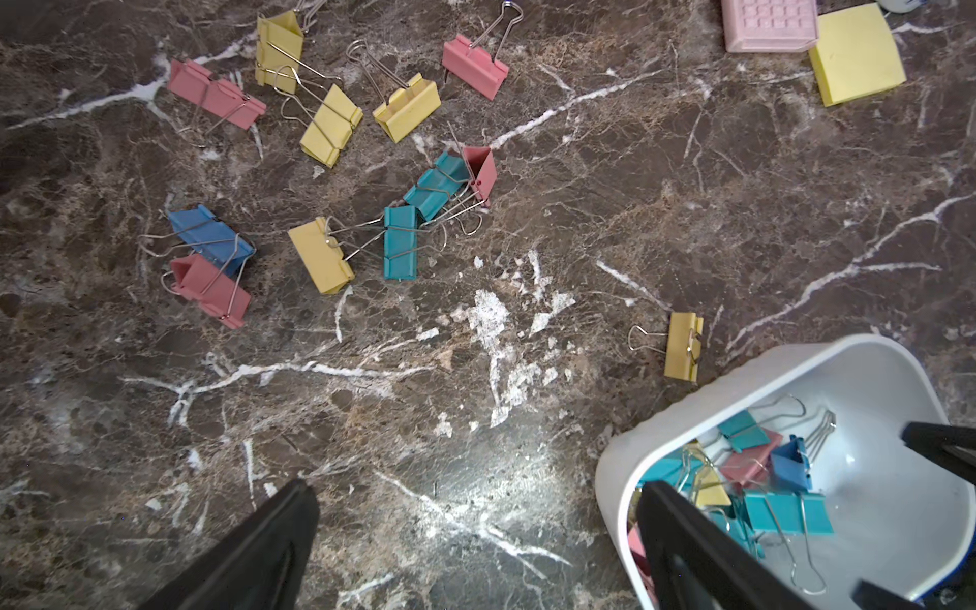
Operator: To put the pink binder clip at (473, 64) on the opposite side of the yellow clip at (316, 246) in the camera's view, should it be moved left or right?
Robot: left
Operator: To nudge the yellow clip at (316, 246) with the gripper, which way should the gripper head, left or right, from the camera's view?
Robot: left
